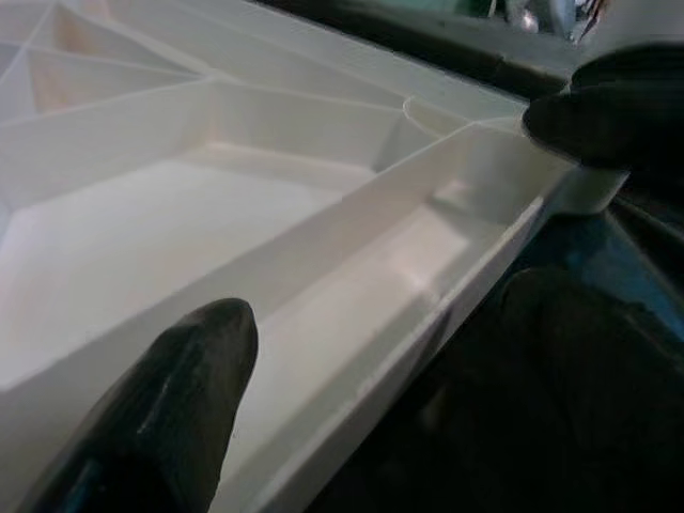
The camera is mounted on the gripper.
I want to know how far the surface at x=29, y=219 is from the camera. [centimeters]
about 15.6 centimeters
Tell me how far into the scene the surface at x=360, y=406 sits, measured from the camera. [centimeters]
about 9.3 centimeters
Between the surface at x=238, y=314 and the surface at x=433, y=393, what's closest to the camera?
the surface at x=238, y=314
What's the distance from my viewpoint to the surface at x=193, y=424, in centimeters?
about 6.4 centimeters
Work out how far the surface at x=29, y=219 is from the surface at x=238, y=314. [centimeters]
about 11.6 centimeters
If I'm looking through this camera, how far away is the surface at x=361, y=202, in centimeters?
about 15.8 centimeters
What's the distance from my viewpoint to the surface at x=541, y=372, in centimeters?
about 9.1 centimeters
